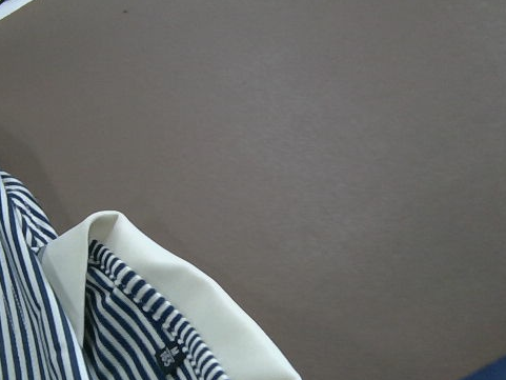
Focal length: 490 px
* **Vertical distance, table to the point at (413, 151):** 0.0 cm.
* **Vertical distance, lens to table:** 21.8 cm.
